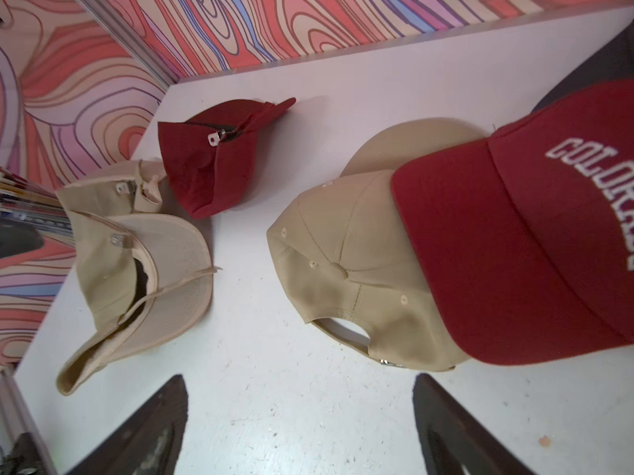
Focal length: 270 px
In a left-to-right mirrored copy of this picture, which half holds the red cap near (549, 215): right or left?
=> left
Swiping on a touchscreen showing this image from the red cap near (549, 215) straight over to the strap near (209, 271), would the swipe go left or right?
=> left
